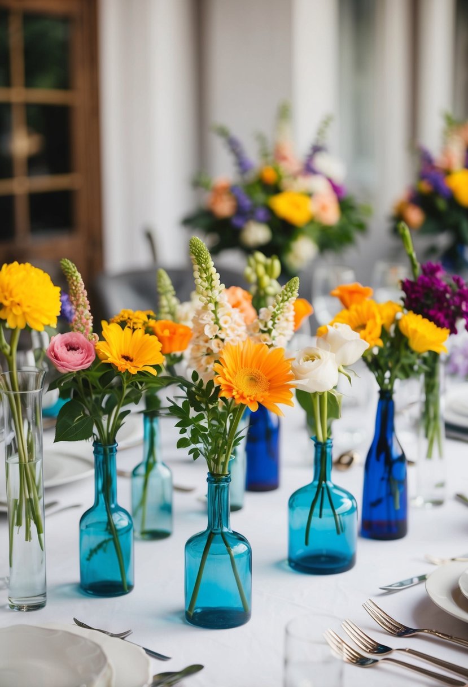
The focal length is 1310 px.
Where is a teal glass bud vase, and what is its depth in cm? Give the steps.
Position in the image: (218, 568)
Edge pixels: (218, 475), (218, 628)
Apparent size = 628 - 475 = 153 px
Real size ~ 14.9 cm
Distance from the camera = focal length * real size / apparent size = 1310 * 14.9 / 153 = 127.6 cm
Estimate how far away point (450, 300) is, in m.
1.439
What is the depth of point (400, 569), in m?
1.419
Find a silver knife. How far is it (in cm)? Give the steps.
Position in the image: (405, 583)
Edge pixels: (379, 588), (429, 574)
Apparent size = sqrt((429 - 379)**2 + (588 - 574)**2) = 52 px
Real size ~ 5.5 cm
Distance from the camera = focal length * real size / apparent size = 1310 * 5.5 / 52 = 138.6 cm
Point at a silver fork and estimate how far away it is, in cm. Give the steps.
Position in the image: (144, 648)
Edge pixels: (73, 619), (170, 659)
Apparent size = sqrt((170 - 73)**2 + (659 - 619)**2) = 105 px
Real size ~ 9.9 cm
Distance from the camera = focal length * real size / apparent size = 1310 * 9.9 / 105 = 123.5 cm
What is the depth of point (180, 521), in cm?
155.7
